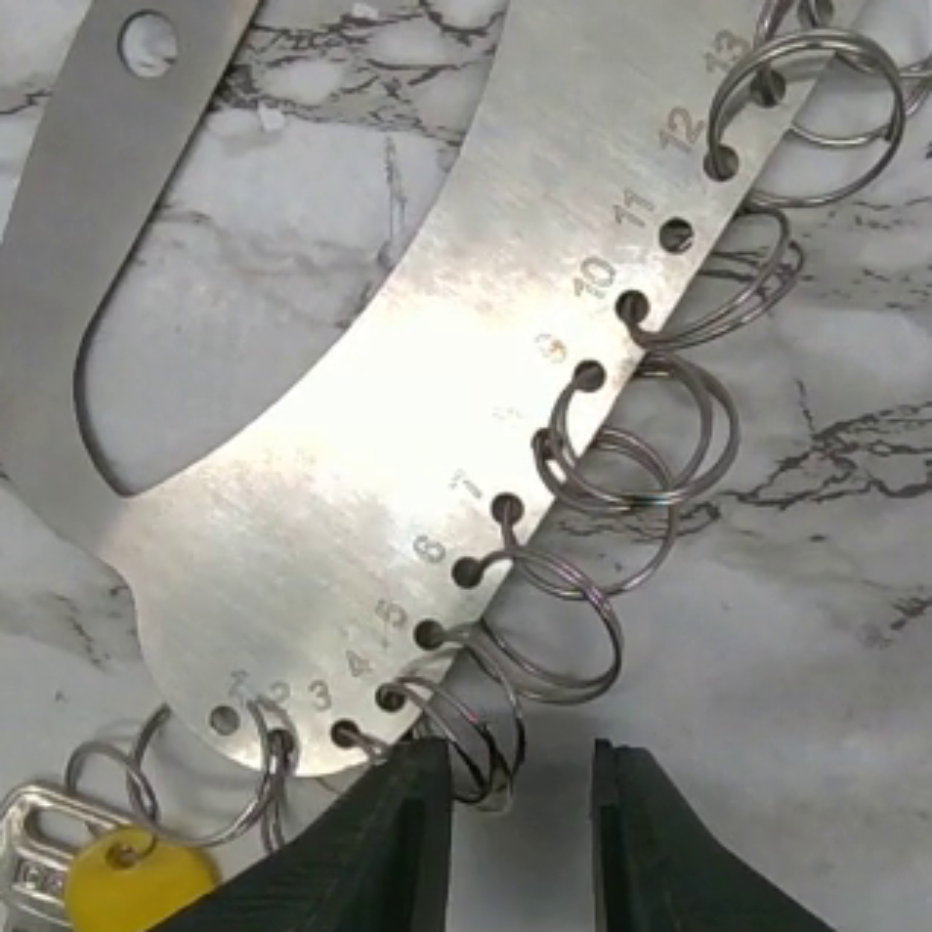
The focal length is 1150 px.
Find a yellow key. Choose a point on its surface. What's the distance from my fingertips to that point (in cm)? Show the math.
Where the fingertips would meet: pixel (520, 772), depth ≈ 14.9 cm
Yellow key: pixel (130, 883), depth ≈ 16.7 cm
Ahead = object depth − fingertip depth = 16.7 − 14.9 = 1.8 cm
Right of the fingertips ≈ -5.8 cm
Down from the fingertips ≈ 1.9 cm
Straight-line distance = √(ahead² + right² + down²) = √(1.8² + (-5.8)² + 1.9²) = 6.4 cm
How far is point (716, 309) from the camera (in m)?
0.15
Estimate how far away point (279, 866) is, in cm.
10.2
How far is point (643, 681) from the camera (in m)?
0.16
